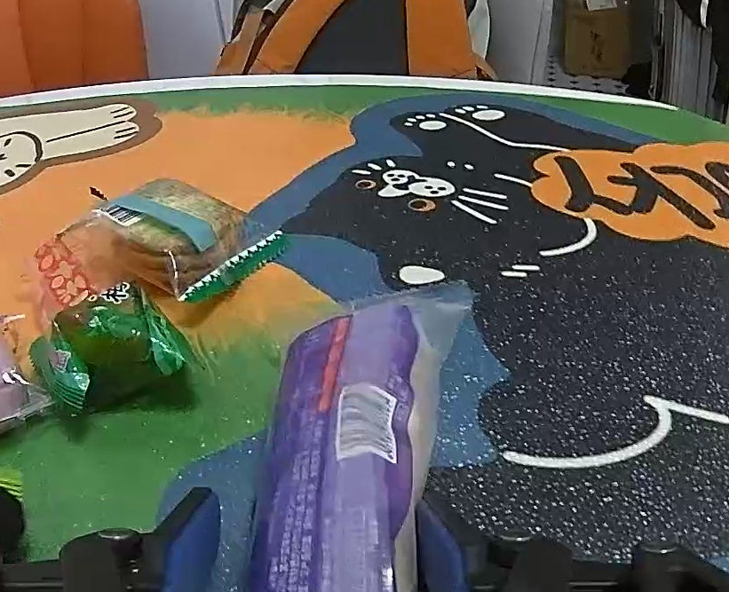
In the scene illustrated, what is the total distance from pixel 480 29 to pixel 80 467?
649mm

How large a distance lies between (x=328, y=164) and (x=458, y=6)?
1.392 feet

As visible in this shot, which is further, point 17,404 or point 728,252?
point 728,252

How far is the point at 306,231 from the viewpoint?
29.2cm

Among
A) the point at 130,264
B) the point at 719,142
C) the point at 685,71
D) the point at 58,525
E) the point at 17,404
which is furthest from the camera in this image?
the point at 685,71

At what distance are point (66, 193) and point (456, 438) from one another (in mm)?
278

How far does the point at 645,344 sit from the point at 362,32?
1.938 feet

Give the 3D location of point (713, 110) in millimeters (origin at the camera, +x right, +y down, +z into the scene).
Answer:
(900, -487, 1493)

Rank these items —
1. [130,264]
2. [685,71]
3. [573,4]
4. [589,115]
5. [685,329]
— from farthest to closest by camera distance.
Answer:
[573,4] > [685,71] > [589,115] > [130,264] > [685,329]

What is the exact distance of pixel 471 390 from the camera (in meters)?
0.206

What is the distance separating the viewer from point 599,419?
0.631 ft

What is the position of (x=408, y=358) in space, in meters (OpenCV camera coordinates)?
(0.010, 0.014, 0.156)

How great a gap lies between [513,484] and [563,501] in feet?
0.049

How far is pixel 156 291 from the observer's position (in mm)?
258

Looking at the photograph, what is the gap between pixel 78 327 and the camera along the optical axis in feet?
0.624

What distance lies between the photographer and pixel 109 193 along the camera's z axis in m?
0.346

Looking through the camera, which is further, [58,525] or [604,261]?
[604,261]

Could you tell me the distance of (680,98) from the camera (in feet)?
5.053

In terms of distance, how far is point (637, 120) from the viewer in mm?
385

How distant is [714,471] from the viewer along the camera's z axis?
0.171 metres

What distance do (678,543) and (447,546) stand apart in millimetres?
88

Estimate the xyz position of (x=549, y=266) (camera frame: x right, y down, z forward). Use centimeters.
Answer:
(7.4, -1.2, 26.0)

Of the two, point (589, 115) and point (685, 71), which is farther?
point (685, 71)
